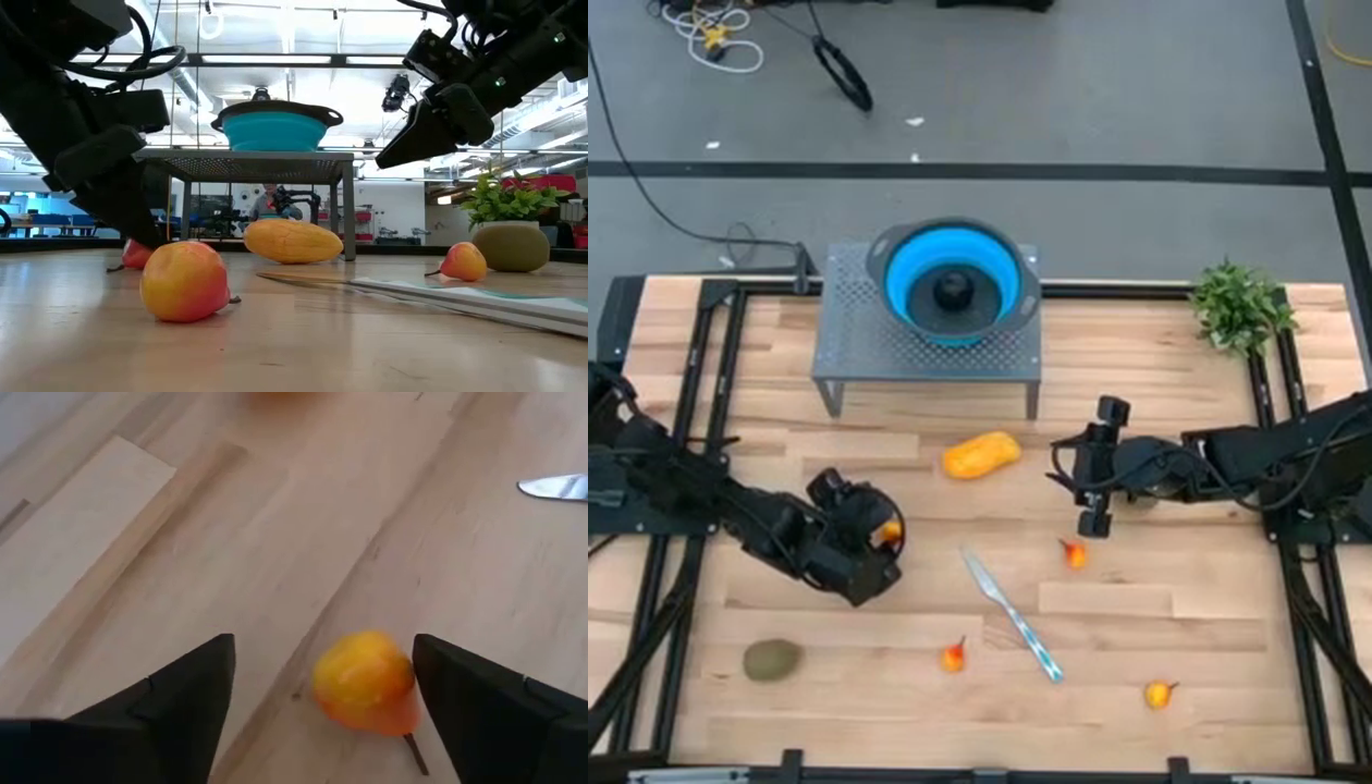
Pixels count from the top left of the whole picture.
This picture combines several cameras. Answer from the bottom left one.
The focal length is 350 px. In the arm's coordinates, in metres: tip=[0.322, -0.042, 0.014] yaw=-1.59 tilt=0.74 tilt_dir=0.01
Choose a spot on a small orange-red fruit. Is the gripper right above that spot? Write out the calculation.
Small orange-red fruit: pixel (367, 681)
Spot straight below the gripper: (327, 653)
Offset right in the picture: about 0.011 m
Offset up in the picture: about -0.009 m
Picture right, in the arm's axes = (cos(yaw), sin(yaw)) = (cos(-1.59), sin(-1.59)) = (-0.019, -1.000)
Picture up, in the arm's axes = (-sin(yaw), cos(yaw)) = (1.000, -0.019)
Move = offset right * picture right + offset up * picture up = 0.011 * (-0.019, -1.000) + (-0.009) * (1.000, -0.019) = (-0.009, -0.011) m
New position = tip + move = (0.322, -0.042) + (-0.009, -0.011) = (0.313, -0.053) m
Length of the move = sqrt((-0.009)^2 + (-0.011)^2) = 0.014 m
Lined up (within 0.02 m)? 0.014 < 0.02, so yes
